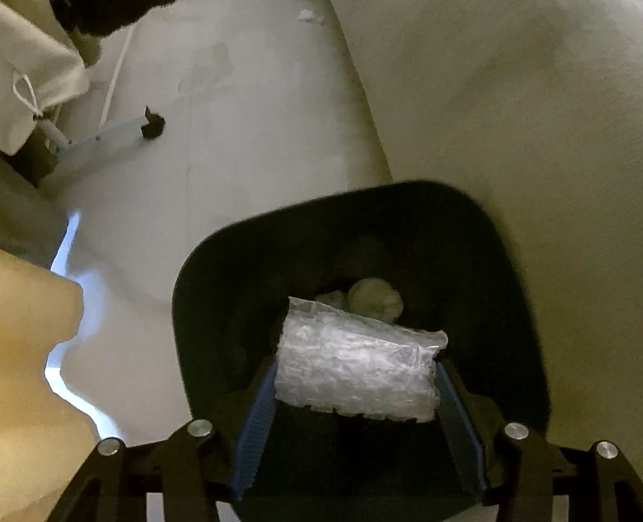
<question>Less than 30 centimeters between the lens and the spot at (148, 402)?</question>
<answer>No</answer>
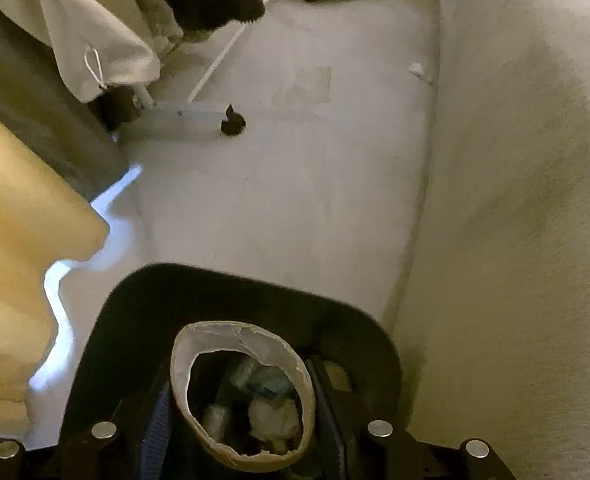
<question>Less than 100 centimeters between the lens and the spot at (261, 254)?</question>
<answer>Yes</answer>
